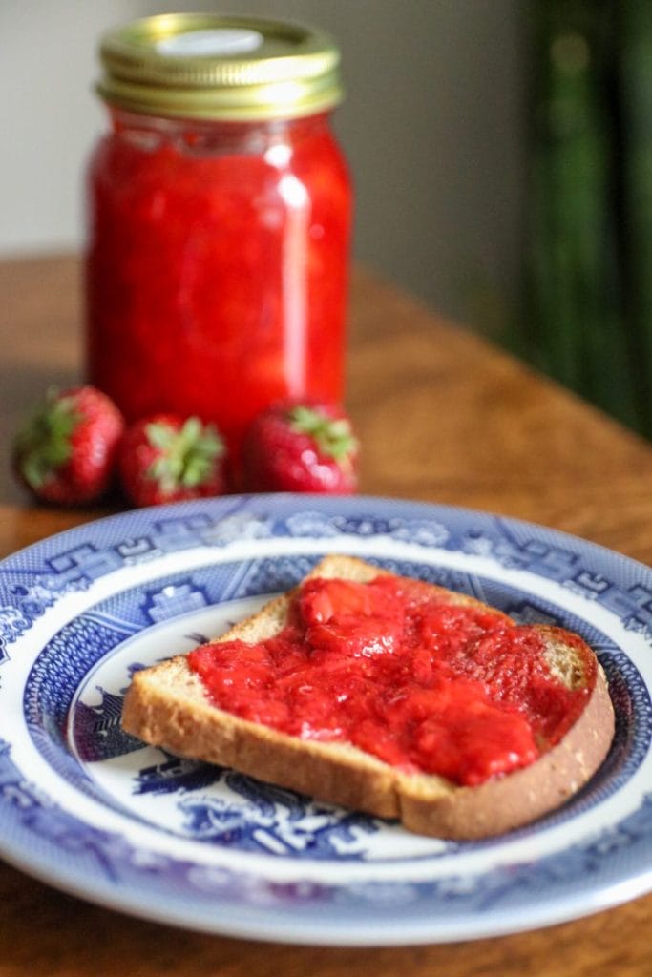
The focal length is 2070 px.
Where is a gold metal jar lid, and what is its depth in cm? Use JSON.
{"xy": [218, 69], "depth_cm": 60.0}
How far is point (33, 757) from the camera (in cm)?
46.4
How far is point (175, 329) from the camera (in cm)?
62.4
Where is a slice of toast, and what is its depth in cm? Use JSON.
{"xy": [357, 770], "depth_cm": 45.9}
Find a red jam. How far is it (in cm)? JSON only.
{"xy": [400, 678], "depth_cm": 48.8}
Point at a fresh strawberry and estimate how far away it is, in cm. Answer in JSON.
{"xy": [69, 446], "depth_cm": 60.7}
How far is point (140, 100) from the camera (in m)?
0.607
